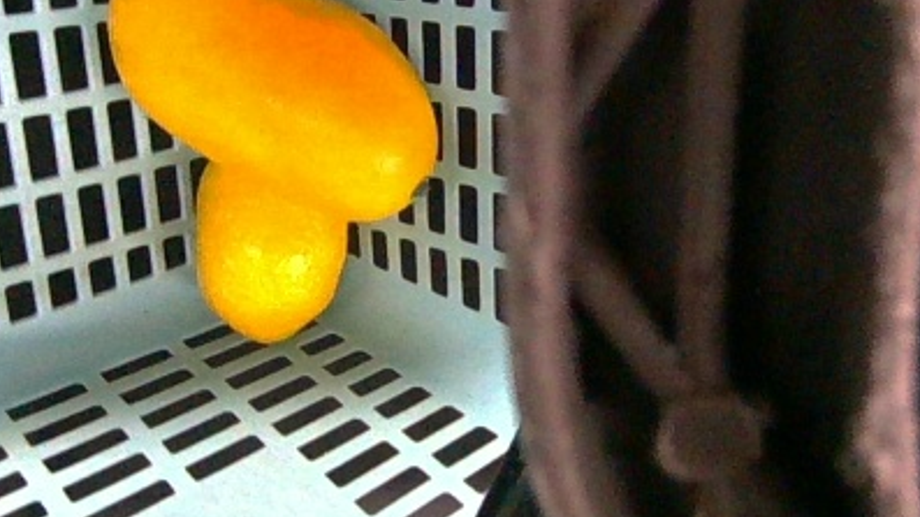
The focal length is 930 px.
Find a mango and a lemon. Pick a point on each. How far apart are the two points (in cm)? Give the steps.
Mango: pixel (272, 79), depth ≈ 27.5 cm
Lemon: pixel (269, 251), depth ≈ 30.7 cm
Gap in the image plane ≈ 5.5 cm
Depth gap = 30.7 - 27.5 = 3.2 cm
Distance = sqrt(gap in the image plane^2 + depth gap^2) = sqrt(5.5^2 + 3.2^2) = 6.4 cm
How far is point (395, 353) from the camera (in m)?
0.322
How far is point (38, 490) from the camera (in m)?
0.257
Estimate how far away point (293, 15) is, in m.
0.282
